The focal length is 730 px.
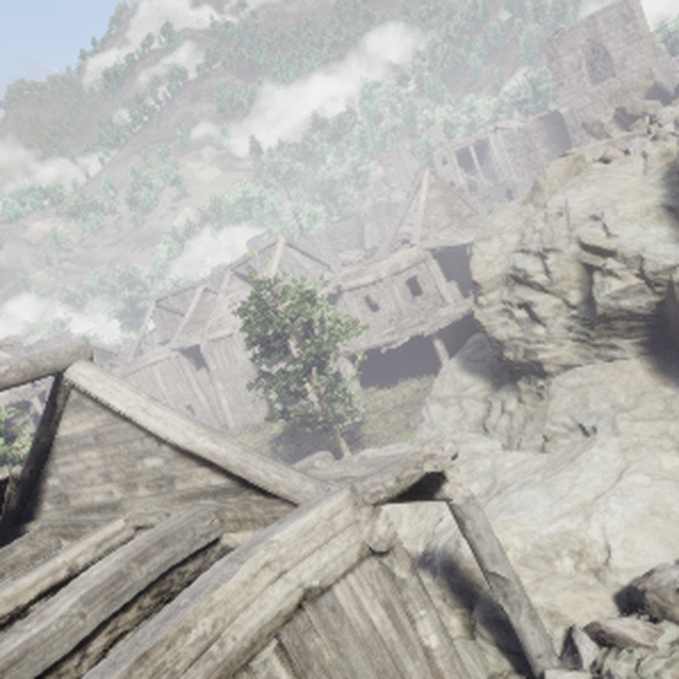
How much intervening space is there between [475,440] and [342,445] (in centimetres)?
862

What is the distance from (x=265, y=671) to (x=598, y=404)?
11.0 m

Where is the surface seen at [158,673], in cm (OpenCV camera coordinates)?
(-159, 294, 599)

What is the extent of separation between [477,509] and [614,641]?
2.88m

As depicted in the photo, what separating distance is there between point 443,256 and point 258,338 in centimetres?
1335

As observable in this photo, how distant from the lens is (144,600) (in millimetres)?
8699

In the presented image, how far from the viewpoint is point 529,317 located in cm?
1741

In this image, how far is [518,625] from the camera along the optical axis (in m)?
10.6

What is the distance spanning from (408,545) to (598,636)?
6.35 metres

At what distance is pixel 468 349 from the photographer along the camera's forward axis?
21392 millimetres

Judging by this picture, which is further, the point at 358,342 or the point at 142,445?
the point at 358,342

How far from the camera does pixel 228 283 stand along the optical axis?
4405 cm

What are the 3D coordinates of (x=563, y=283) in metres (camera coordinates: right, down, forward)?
(4.82, -1.11, 16.55)

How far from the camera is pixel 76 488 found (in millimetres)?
11845

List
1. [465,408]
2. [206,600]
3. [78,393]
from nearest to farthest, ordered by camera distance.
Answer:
[206,600], [78,393], [465,408]

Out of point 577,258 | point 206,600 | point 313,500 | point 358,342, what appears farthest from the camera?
point 358,342

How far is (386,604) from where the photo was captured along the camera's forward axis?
846cm

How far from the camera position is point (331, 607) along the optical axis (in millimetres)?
7824

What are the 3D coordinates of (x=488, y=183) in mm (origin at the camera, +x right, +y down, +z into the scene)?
(15763, -16298, 82827)

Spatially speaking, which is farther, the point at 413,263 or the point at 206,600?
the point at 413,263

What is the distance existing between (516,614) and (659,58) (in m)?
51.1

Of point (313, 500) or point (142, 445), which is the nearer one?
point (313, 500)

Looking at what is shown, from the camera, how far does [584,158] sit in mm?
18686
